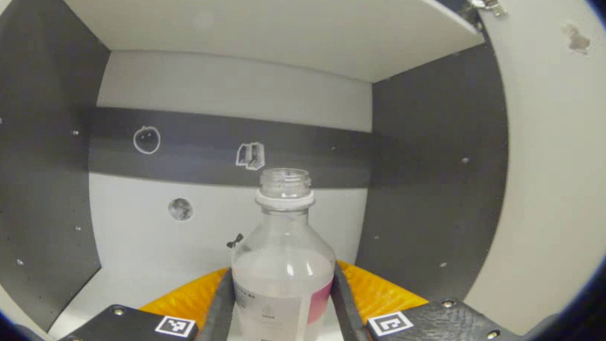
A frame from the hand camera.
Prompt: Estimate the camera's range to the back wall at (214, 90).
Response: 34.1 centimetres.

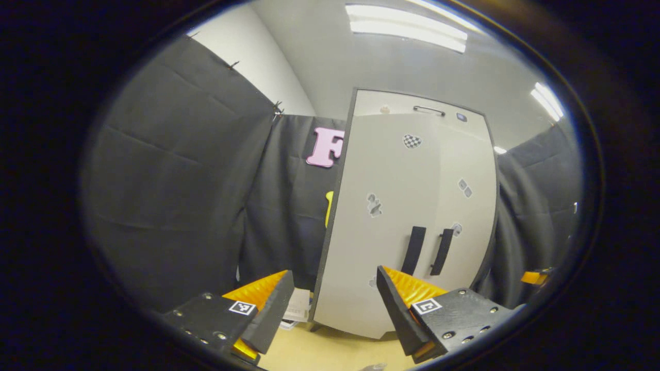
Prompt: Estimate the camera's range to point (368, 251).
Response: 41.1 centimetres.

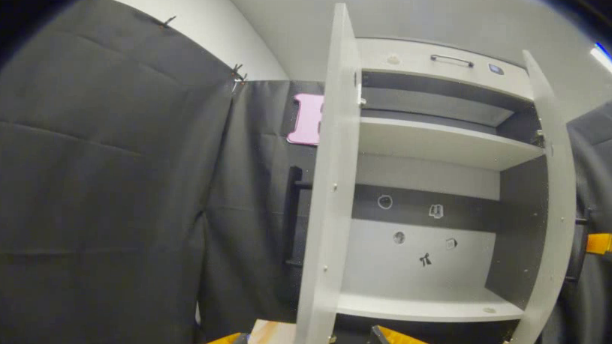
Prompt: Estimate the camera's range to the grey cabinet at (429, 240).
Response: 65.9 centimetres.

